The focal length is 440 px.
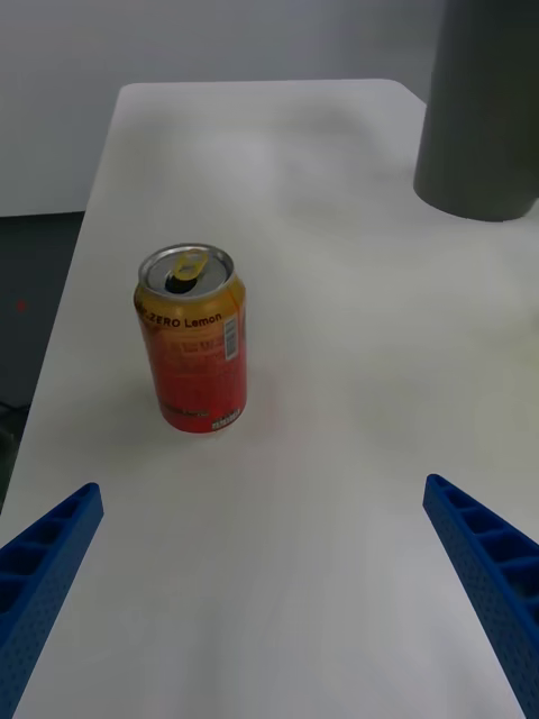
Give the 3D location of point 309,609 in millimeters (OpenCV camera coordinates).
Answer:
(24, 135, 240)

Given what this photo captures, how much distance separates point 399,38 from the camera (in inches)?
65.05

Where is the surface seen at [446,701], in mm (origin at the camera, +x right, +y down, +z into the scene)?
(89, 167, 215)

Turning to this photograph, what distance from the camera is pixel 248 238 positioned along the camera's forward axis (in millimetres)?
503

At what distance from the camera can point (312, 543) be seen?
0.266m

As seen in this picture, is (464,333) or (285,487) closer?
(285,487)

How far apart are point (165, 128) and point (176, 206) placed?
27.8 cm

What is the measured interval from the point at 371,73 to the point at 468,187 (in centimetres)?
152.5

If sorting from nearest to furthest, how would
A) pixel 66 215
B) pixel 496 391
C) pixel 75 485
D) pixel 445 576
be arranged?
pixel 445 576 < pixel 75 485 < pixel 496 391 < pixel 66 215

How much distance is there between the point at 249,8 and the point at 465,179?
1.462m

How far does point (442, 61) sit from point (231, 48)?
4.680 feet

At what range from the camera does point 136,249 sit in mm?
478

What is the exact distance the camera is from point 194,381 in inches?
10.78

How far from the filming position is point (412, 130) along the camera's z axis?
776 mm

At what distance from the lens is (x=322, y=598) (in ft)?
0.802

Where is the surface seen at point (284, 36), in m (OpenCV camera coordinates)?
(0.073, -1.201, 1.602)

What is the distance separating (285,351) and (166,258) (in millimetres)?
152

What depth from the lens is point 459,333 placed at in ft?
1.333

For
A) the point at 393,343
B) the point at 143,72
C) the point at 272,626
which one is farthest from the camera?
the point at 143,72

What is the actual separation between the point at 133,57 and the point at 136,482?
181.5 centimetres

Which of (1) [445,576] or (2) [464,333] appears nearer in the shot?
(1) [445,576]

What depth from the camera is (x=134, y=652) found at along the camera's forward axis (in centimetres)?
22.1

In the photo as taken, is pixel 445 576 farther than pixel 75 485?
No
